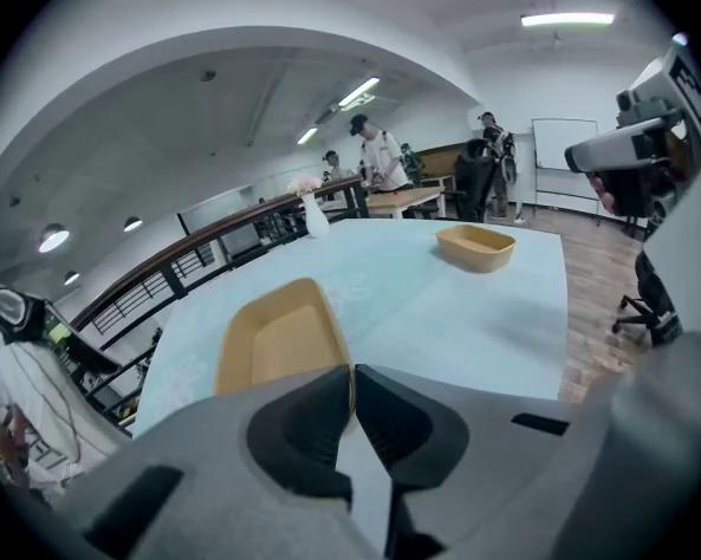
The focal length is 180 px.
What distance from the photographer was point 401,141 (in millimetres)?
3797

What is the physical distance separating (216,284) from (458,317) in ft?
2.740

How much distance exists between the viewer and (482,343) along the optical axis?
18.2cm

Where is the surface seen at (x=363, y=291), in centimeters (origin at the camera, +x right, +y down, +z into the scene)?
(2.5, 2.2, 34.4)

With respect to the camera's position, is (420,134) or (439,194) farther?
(420,134)

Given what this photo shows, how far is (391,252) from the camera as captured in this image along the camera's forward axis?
46.9 centimetres

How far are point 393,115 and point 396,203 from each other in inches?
173.13

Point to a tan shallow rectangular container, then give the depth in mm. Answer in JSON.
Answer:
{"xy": [281, 338], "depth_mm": 172}

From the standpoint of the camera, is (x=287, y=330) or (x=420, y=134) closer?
(x=287, y=330)

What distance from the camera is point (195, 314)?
451 mm

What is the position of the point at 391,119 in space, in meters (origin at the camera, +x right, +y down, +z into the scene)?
(1.075, -4.137, 3.627)

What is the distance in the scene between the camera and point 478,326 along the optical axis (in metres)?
0.204

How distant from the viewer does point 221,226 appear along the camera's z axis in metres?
0.751

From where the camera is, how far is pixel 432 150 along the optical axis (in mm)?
3394

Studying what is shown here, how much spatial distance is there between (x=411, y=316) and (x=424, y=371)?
9.2 cm

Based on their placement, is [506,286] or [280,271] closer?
[506,286]

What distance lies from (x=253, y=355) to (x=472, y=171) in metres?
1.264

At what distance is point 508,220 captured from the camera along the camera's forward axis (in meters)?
2.311
